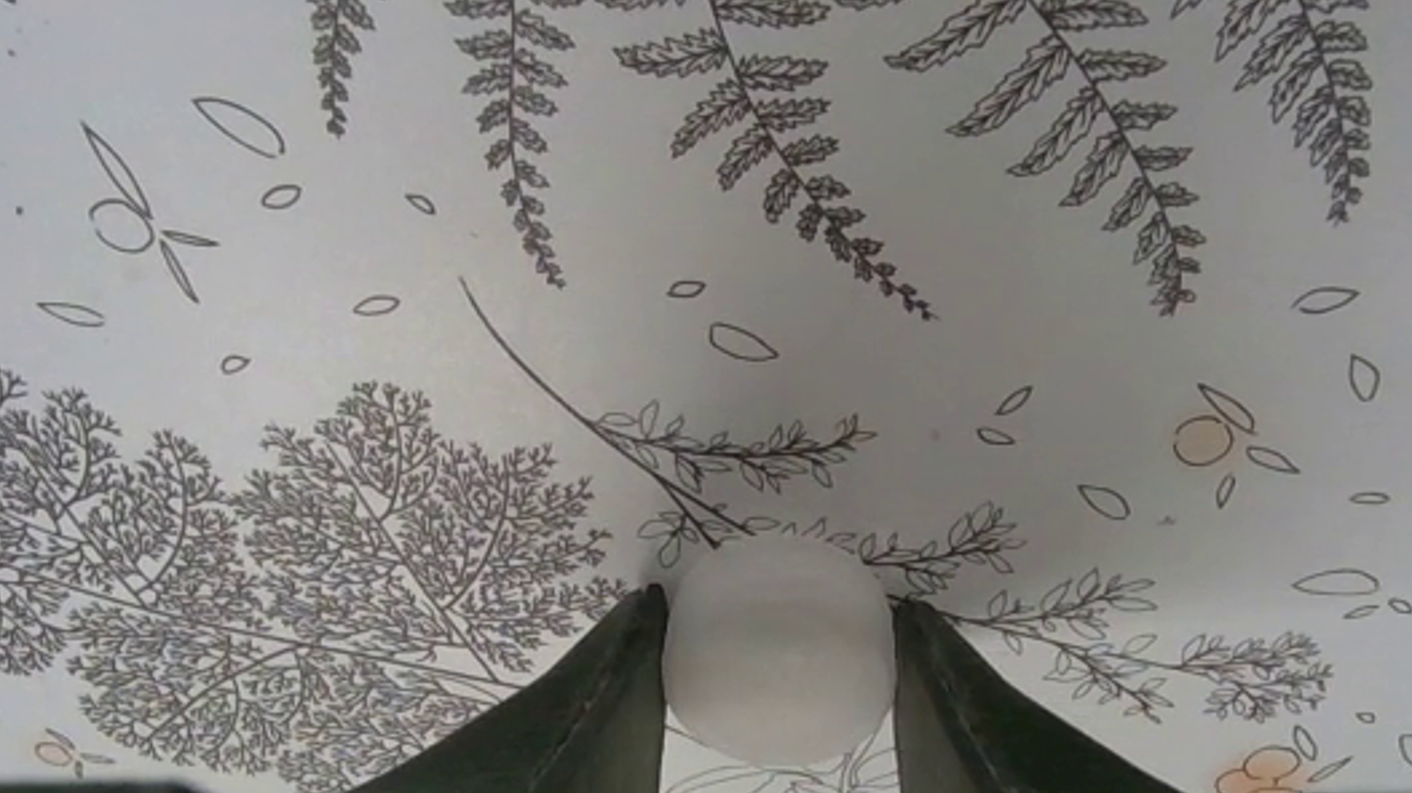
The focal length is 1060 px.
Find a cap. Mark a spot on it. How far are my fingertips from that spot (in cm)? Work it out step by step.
Where the fingertips would meet: at (780, 619), depth ≈ 14.9 cm
Cap: at (781, 641), depth ≈ 13.7 cm
Ahead = object depth - fingertip depth = 13.7 - 14.9 = -1.2 cm
Right of the fingertips ≈ 0.0 cm
Down from the fingertips ≈ 0.1 cm
Straight-line distance = √(ahead² + right² + down²) = √((-1.2)² + 0.0² + 0.1²) = 1.2 cm
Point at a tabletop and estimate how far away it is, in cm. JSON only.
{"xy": [199, 167], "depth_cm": 11.7}
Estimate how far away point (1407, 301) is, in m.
0.12
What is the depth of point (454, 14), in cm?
10.7
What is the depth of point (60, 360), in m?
0.13
